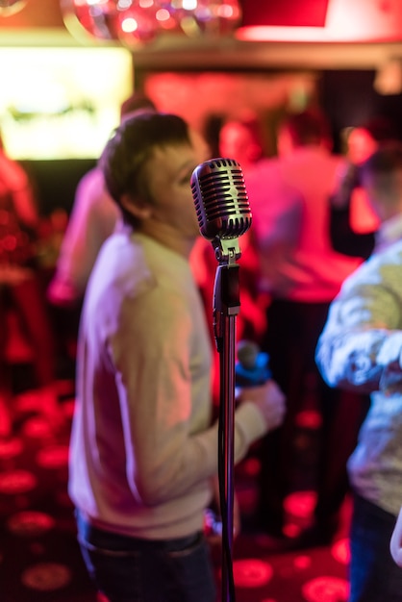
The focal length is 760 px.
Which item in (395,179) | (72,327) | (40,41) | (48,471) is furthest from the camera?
(40,41)

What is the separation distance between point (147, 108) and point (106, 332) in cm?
133

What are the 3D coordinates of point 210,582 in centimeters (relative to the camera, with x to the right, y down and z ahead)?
(2, 52, 141)

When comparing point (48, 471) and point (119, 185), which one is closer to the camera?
point (119, 185)

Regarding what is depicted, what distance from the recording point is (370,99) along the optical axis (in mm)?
6695

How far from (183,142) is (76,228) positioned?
1882mm

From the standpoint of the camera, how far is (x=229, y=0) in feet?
10.9

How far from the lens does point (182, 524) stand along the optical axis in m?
1.39

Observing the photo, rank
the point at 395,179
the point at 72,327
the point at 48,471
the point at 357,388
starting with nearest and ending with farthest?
the point at 357,388 < the point at 395,179 < the point at 48,471 < the point at 72,327

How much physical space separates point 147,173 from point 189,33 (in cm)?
230

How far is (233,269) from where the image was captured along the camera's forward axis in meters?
0.98

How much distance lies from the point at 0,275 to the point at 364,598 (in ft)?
10.1

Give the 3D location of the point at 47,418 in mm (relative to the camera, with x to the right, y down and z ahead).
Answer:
(-864, 663, 4277)

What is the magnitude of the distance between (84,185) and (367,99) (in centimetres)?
387

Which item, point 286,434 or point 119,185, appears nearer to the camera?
point 119,185

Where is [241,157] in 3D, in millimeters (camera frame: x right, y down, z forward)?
(247, -869, 4590)

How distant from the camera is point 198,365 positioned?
55.6 inches

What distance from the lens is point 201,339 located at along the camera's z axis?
1416 millimetres

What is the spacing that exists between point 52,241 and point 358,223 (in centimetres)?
202

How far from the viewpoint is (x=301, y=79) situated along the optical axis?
6566 millimetres

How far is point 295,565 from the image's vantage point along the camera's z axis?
2781mm

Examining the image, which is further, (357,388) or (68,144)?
(68,144)

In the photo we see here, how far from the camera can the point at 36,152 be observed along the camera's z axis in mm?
5797
